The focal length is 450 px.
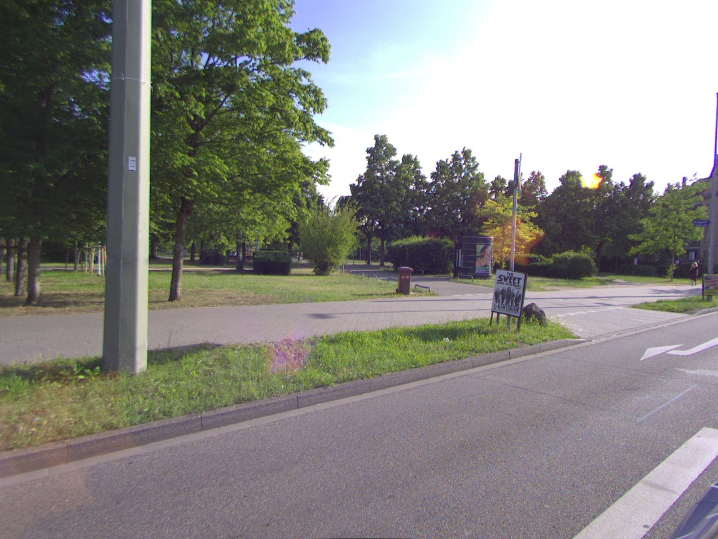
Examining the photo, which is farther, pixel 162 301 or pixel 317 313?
pixel 162 301

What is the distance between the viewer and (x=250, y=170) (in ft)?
37.9

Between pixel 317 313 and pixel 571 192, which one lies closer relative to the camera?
pixel 317 313

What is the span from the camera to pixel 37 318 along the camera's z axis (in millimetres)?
7904

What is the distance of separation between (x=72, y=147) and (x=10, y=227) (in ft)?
6.06

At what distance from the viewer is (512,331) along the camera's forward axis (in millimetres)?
8565

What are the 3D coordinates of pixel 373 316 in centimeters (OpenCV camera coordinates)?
(31, 98, 974)

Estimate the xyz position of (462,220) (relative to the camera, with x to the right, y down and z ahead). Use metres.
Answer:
(12.40, -5.66, 52.99)

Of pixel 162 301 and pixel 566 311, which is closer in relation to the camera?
pixel 162 301

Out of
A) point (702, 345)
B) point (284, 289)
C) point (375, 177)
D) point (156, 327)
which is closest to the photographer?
point (156, 327)

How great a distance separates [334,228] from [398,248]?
31.9 feet

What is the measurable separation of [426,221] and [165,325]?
171 feet

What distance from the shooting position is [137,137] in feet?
16.4

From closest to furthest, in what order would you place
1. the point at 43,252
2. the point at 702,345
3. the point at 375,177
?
the point at 702,345
the point at 43,252
the point at 375,177

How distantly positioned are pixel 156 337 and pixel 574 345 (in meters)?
7.26

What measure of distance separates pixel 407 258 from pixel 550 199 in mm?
27969

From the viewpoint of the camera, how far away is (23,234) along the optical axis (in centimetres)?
934

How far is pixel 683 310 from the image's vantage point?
15.1m

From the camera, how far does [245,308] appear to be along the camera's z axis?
9969 millimetres

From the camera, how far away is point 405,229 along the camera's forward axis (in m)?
47.4

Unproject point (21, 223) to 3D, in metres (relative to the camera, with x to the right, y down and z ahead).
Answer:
(-6.69, -0.88, 8.96)

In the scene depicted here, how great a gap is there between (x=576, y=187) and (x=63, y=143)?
55102mm

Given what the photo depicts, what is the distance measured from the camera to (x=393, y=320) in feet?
30.2
